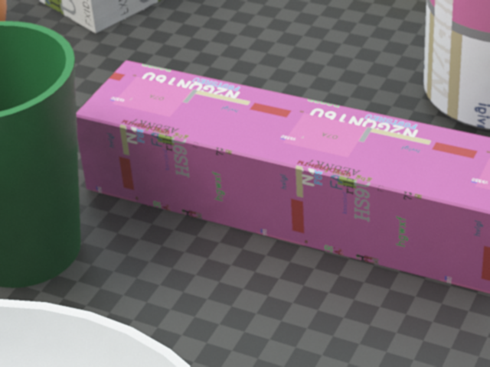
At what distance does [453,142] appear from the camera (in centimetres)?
48.8

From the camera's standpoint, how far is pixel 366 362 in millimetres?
455

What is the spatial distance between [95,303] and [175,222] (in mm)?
56

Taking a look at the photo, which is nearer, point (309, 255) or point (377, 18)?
point (309, 255)

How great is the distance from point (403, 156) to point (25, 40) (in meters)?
0.153

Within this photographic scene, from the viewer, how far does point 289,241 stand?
1.667 feet

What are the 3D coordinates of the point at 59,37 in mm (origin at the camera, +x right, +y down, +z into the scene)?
(-71, -56, 475)

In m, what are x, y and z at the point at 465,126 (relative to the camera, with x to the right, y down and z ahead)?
(0.100, -0.026, 0.564)

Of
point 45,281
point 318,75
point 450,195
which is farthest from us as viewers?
point 318,75

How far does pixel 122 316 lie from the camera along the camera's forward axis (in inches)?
18.93

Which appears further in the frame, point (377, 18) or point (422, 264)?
point (377, 18)

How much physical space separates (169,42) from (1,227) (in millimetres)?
193

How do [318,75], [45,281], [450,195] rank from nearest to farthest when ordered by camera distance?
[450,195] < [45,281] < [318,75]

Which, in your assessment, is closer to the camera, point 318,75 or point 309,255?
point 309,255

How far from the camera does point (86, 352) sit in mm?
409

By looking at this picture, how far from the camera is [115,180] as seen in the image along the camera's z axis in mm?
532

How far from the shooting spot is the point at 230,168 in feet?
1.633

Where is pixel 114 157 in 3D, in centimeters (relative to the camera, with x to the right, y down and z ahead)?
(-5.5, -1.1, 52.3)

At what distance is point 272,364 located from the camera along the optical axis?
45.7 centimetres

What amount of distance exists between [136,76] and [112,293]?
0.101 m

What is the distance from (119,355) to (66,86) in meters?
0.107

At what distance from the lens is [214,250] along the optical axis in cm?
50.8
